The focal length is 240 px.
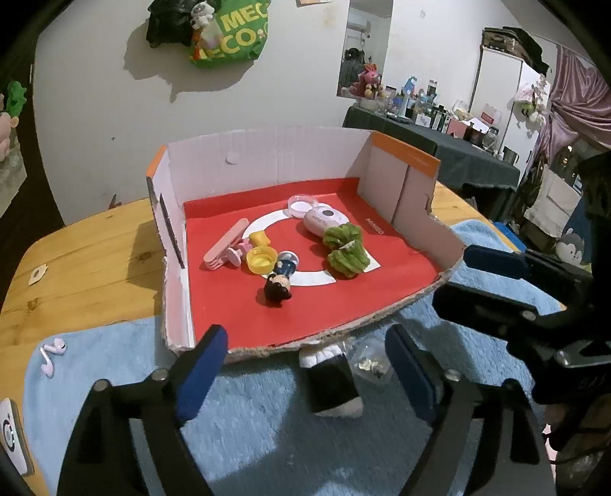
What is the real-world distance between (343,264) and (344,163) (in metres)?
0.176

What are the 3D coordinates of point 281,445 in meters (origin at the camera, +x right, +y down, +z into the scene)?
(-0.016, 0.121, 0.122)

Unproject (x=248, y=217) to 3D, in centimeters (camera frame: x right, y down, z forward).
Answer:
(-7.4, -6.1, 29.0)

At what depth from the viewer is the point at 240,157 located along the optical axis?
0.839 feet

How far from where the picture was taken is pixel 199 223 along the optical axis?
0.898ft

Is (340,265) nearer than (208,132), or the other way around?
(340,265)

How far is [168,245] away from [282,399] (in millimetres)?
158

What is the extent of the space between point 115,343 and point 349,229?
10.19 inches

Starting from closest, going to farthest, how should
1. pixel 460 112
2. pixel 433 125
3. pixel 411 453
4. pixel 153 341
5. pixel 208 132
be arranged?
pixel 411 453, pixel 153 341, pixel 208 132, pixel 433 125, pixel 460 112

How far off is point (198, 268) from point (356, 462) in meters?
0.225

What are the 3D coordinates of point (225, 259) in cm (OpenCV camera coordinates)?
(-8.3, -0.6, 23.0)

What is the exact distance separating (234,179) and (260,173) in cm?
3.4

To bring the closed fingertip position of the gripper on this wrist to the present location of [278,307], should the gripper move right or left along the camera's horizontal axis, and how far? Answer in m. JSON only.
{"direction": "left", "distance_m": 0.023}

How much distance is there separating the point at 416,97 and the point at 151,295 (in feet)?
5.442

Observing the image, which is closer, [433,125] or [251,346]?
[251,346]

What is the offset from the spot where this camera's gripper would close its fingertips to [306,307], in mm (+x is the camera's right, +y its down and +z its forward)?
(0, 2, 67)

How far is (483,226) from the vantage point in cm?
33.5

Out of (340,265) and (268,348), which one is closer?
(268,348)

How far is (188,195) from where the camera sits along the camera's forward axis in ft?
0.837

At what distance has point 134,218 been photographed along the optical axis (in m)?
0.290

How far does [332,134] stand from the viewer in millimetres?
279

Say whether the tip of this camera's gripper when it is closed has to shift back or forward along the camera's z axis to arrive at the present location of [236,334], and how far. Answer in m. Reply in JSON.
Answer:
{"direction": "forward", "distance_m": 0.043}

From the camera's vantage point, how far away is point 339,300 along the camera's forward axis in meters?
0.207

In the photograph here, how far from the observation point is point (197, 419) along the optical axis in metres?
0.126

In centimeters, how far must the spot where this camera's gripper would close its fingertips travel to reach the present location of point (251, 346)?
6.1

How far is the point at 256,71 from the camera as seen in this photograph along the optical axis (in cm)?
83.6

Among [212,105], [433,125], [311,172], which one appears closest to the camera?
[311,172]
